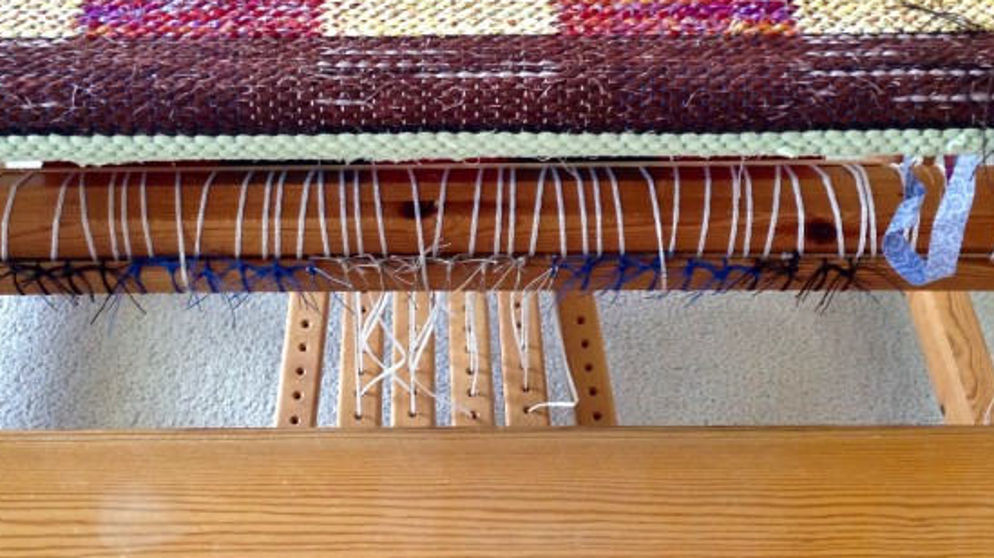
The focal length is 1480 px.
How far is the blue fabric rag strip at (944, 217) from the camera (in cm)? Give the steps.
Edges: (955, 158), (926, 286)
Actual span ≈ 8.7 cm
Span in pixels = √((955 - 926)² + (286 - 158)²) = 131 px
Depth = focal length · actual span / span in pixels = 1480 · 8.7 / 131 = 98.3 cm
